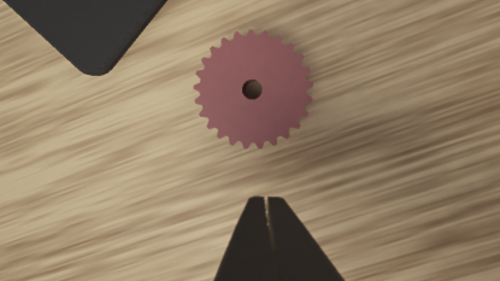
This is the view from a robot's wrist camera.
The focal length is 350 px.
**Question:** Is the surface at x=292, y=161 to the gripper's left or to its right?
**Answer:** Right.

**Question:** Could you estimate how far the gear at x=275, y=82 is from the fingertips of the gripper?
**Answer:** 6.1 centimeters.

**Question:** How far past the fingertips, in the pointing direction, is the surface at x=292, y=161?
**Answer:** 5.8 centimeters.

